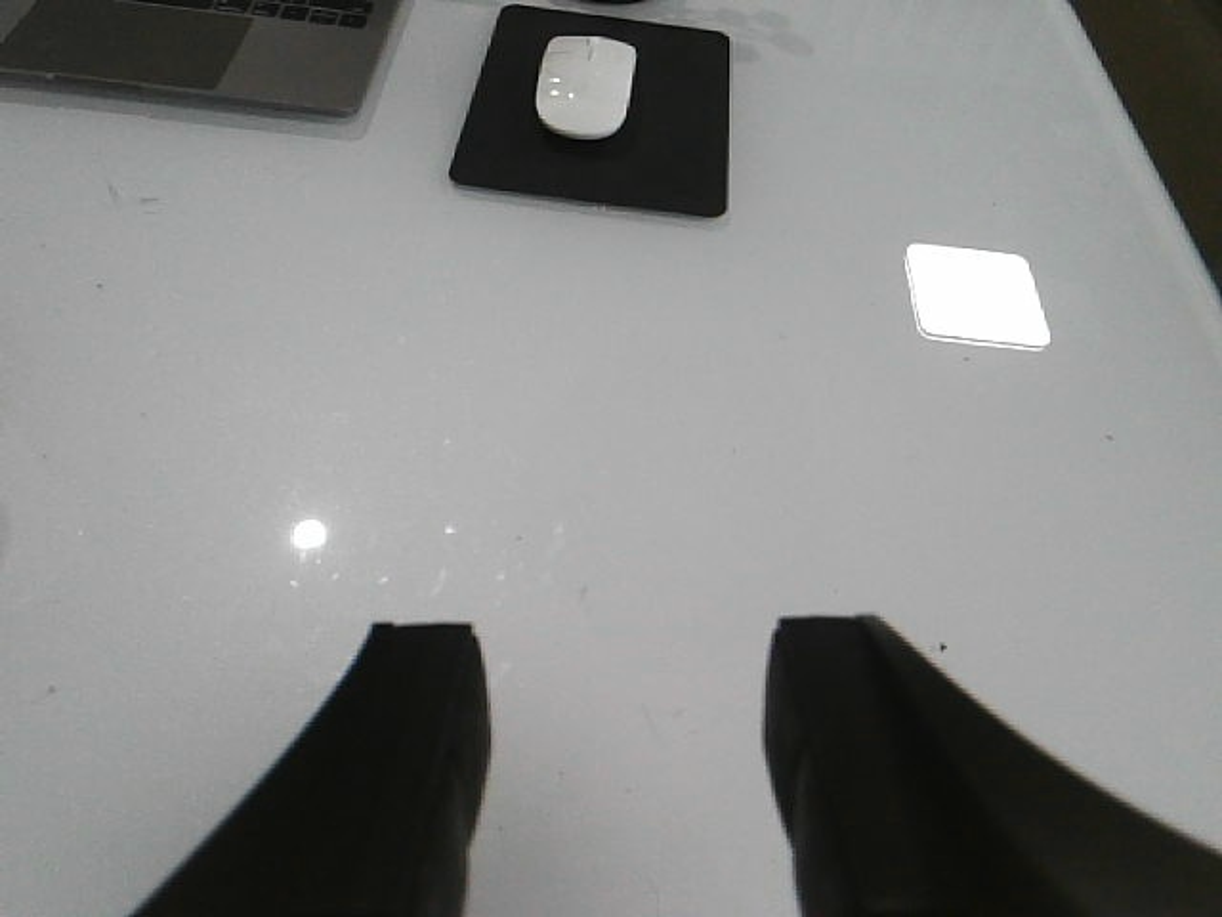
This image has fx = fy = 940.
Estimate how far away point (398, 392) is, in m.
0.446
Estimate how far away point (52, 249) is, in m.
0.482
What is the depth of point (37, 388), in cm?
42.8
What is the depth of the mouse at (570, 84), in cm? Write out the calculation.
Actual span: about 5.5 cm
Edge pixels: (539, 80), (628, 93)
Apparent span = sqrt((628 - 539)^2 + (93 - 80)^2) = 90 px
Depth = focal length * actual span / apparent span = 940 * 5.5 / 90 = 57.4 cm
